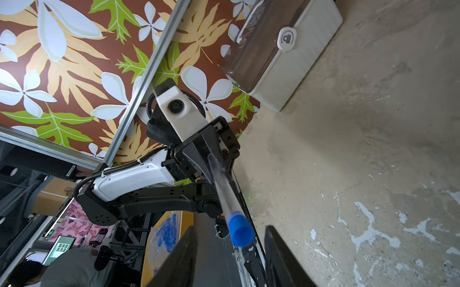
| the blue stopper at 239,231 width estimate | 0.013 metres |
